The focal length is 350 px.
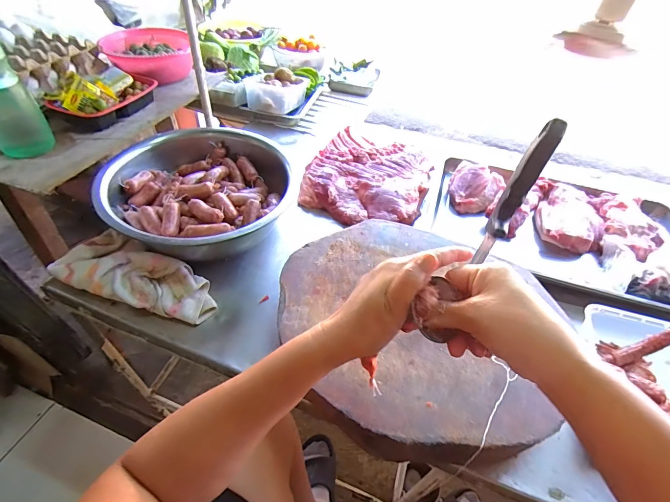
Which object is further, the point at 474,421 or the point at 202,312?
the point at 202,312

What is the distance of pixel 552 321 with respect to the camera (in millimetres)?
248

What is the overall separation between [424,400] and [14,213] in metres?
0.933

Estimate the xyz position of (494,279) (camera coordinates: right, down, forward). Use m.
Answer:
(0.128, 0.023, 0.279)

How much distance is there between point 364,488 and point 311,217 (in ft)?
2.833

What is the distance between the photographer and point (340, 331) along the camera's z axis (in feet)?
0.990

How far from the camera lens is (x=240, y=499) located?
46.3cm

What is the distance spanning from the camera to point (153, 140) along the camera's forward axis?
74.9 centimetres

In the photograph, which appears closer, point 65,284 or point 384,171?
point 65,284

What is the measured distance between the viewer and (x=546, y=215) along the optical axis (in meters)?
0.831

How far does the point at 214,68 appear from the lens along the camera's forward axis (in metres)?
1.161

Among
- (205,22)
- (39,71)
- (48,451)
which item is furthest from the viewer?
(205,22)

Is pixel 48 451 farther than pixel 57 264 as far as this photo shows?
Yes

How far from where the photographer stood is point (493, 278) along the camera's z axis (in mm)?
280

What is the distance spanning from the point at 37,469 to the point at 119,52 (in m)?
1.189

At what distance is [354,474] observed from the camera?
1.091m

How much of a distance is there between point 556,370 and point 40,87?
1.011 meters

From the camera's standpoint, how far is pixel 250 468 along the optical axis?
0.496 m

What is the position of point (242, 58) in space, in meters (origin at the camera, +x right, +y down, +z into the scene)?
(-0.338, -0.700, 1.265)

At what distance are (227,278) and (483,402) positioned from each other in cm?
48.6

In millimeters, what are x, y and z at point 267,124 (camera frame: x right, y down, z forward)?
(-211, -396, 1087)

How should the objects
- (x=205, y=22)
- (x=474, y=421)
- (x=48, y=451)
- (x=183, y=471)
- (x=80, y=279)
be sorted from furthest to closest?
(x=205, y=22)
(x=48, y=451)
(x=80, y=279)
(x=474, y=421)
(x=183, y=471)

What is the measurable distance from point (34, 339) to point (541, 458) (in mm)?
1232
